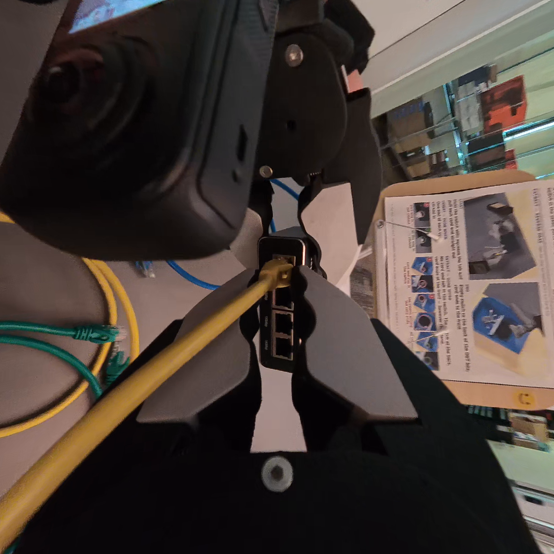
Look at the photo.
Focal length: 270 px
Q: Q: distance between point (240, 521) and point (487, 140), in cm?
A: About 476.6 centimeters, straight-line.
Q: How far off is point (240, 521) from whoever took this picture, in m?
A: 0.043 meters.
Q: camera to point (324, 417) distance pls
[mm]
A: It's about 68 millimeters away.
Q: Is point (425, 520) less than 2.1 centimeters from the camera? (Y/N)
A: N.
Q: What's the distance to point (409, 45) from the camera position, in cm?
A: 272.4 centimeters from the camera.
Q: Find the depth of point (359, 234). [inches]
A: Its depth is about 5.6 inches.
